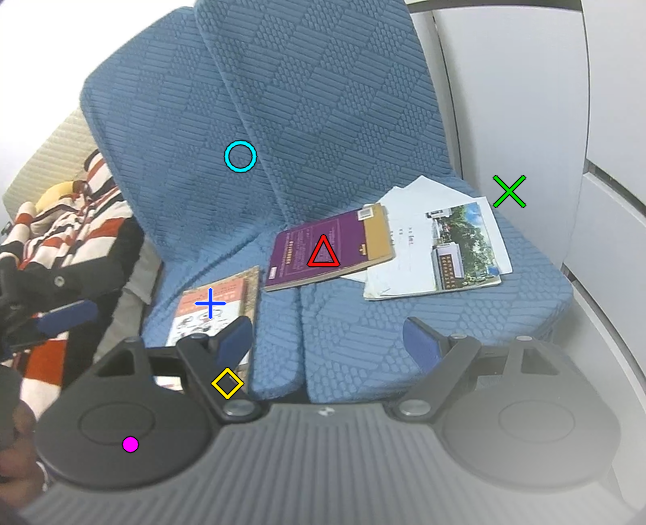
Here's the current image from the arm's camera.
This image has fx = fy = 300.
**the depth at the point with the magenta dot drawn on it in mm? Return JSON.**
{"result_mm": 38}

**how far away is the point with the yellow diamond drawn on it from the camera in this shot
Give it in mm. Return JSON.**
{"result_mm": 66}

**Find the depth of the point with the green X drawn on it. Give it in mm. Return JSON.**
{"result_mm": 529}

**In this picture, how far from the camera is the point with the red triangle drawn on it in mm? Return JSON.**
{"result_mm": 515}

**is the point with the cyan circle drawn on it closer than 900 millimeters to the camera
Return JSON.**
{"result": true}

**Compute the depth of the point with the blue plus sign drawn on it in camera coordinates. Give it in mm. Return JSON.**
{"result_mm": 498}

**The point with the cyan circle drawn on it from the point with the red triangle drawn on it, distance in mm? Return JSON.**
{"result_mm": 251}

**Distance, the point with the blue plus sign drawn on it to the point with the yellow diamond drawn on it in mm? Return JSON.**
{"result_mm": 473}

